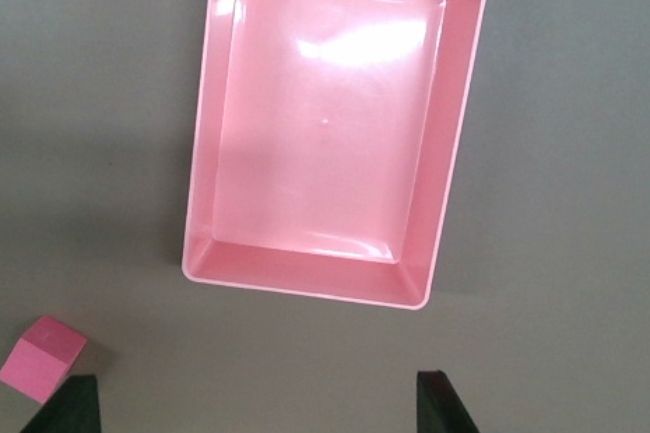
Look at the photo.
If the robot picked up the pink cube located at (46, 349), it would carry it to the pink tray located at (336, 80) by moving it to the right in the frame.
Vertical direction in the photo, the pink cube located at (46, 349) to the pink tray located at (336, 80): up.
